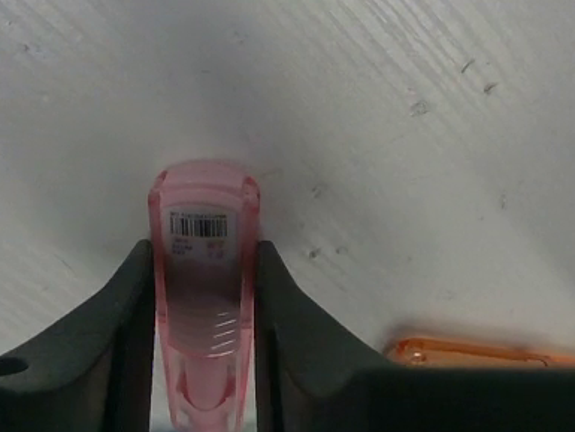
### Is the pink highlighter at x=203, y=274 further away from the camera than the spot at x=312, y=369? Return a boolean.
true

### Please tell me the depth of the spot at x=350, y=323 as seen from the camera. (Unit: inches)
About 6.5 in from the camera.

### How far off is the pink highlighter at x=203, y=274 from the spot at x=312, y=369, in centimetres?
approx 6.4 cm

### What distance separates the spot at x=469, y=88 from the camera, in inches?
Somewhere near 5.4 in.

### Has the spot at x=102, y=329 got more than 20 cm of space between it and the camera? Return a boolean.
false

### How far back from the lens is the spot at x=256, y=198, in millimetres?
That's 139 mm.

